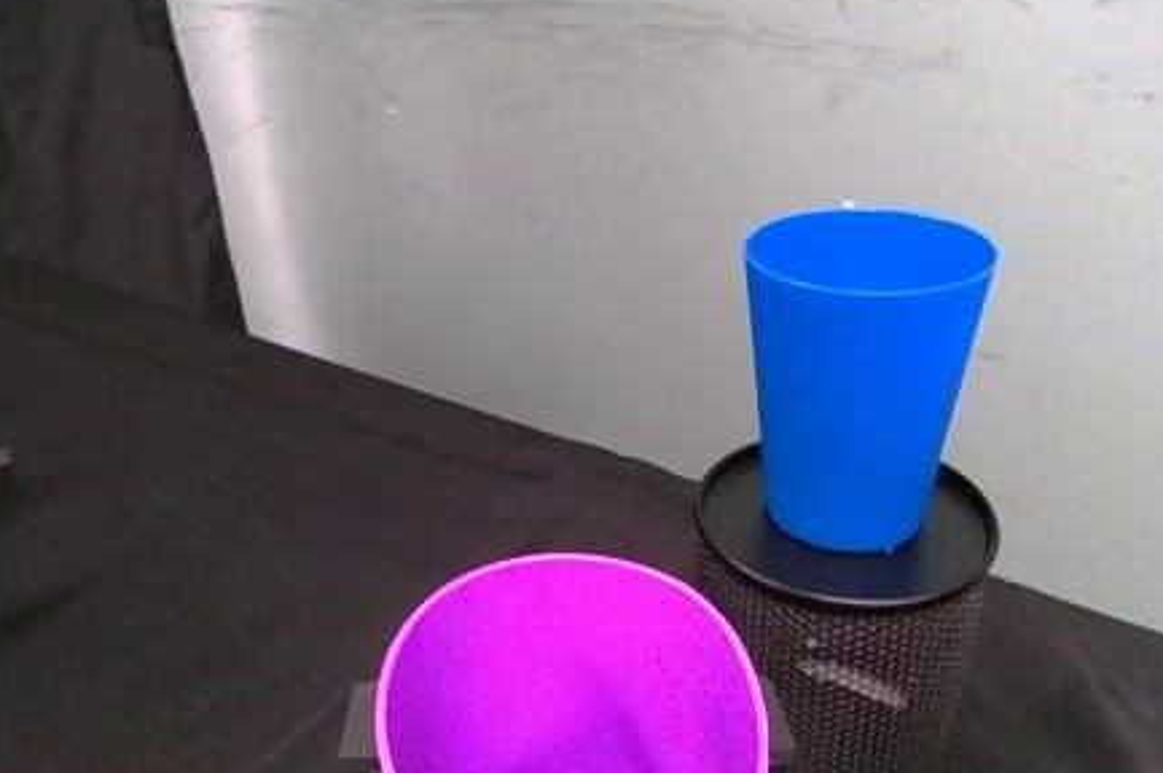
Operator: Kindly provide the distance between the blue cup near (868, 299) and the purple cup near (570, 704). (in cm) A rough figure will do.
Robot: About 13 cm
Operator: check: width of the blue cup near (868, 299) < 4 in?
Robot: Yep
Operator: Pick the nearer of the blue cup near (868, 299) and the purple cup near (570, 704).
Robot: The purple cup
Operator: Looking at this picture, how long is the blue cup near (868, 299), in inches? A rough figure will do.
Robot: About 4 in
